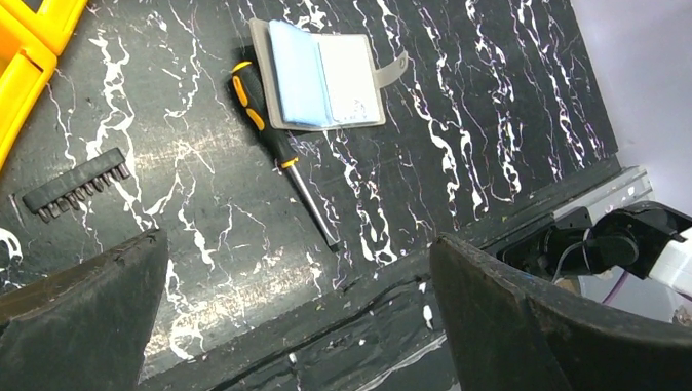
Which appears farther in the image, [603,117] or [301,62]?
[603,117]

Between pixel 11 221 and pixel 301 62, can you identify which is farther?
pixel 301 62

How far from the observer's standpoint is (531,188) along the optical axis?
625 millimetres

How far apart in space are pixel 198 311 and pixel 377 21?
371 mm

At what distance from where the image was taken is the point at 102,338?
0.321 ft

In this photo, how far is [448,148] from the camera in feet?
1.80

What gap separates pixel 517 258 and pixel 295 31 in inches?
15.47

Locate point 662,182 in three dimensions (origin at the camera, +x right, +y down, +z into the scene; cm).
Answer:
(51.0, -2.2, 76.1)

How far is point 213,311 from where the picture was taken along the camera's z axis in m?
0.37

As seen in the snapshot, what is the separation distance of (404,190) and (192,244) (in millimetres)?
241

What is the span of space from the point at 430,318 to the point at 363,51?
0.30 metres

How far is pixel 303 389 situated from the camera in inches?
16.19

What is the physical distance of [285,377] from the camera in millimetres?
404

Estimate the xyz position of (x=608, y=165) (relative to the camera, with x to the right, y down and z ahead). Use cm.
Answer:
(41.4, -4.8, 73.9)

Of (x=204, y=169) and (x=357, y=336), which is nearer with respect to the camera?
(x=204, y=169)

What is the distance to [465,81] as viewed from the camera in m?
0.58

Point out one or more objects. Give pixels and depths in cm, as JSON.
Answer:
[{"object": "greyish card", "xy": [351, 80], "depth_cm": 46.8}, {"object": "pale blue card", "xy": [298, 71], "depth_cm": 41.1}, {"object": "black bit strip", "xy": [77, 183], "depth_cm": 32.0}]

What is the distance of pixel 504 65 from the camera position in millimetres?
629
